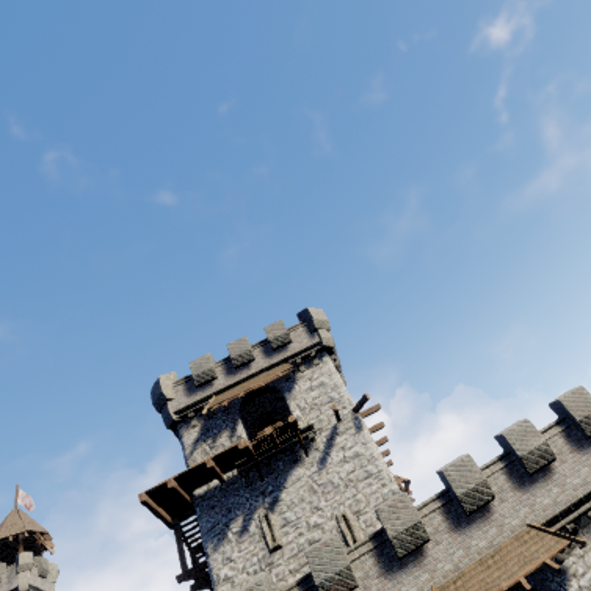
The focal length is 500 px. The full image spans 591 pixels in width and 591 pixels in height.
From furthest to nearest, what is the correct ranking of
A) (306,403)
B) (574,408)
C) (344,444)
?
(306,403) > (344,444) > (574,408)

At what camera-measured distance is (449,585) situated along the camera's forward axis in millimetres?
18635

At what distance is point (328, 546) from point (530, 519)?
7.69 m

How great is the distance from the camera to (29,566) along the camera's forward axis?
204 ft

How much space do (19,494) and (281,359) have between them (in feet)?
180

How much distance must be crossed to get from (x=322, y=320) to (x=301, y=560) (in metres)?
13.7

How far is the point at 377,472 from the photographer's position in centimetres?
2773

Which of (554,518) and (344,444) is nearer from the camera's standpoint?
(554,518)

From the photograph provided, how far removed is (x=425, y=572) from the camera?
1916 centimetres

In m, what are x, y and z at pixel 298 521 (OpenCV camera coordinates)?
(0.48, 11.47, 27.31)

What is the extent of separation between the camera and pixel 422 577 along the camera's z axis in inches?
752

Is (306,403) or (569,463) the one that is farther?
(306,403)

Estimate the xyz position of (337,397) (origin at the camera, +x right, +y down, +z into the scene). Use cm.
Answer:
(282, 630, 3112)

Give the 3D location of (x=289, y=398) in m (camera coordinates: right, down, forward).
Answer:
(-0.06, 6.38, 31.67)

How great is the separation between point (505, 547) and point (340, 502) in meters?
10.1

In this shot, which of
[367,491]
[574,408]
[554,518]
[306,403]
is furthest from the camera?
[306,403]

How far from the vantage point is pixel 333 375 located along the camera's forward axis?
32161mm

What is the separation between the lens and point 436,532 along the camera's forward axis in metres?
19.9

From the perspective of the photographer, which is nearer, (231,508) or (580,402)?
(580,402)

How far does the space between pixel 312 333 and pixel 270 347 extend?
2.87m

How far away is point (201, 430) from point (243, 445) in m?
4.82

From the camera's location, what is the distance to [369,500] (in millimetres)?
26969

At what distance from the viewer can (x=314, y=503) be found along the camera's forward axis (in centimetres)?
2763
